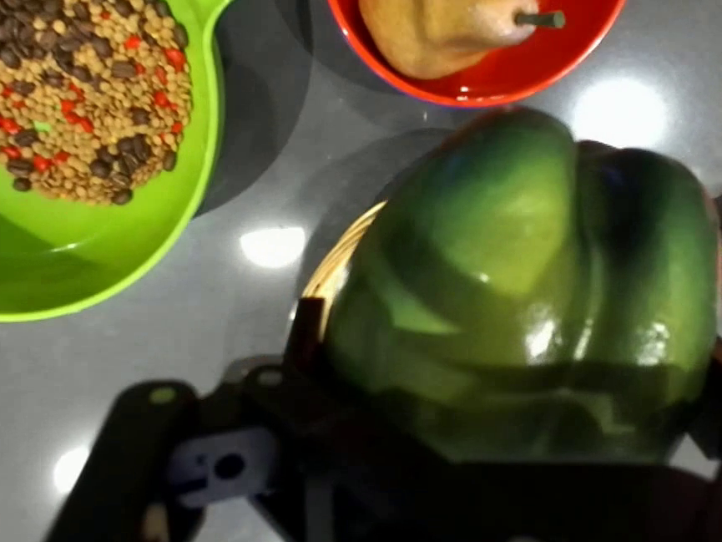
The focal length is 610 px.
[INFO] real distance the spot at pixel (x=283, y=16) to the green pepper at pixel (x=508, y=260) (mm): 248
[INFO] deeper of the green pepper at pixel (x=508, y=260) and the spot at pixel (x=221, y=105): spot at pixel (x=221, y=105)
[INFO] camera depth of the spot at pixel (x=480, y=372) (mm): 110
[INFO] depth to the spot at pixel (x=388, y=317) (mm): 116
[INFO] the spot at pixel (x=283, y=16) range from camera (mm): 311
